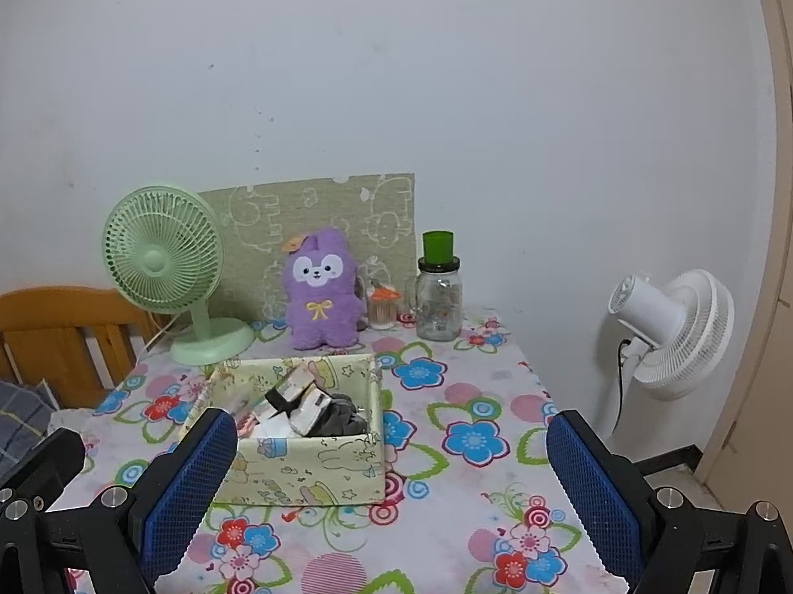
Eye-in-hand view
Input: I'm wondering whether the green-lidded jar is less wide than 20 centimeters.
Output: Yes.
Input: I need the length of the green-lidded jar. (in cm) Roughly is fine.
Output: Approx. 19 centimeters.
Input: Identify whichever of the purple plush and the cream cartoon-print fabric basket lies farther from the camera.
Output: The purple plush.
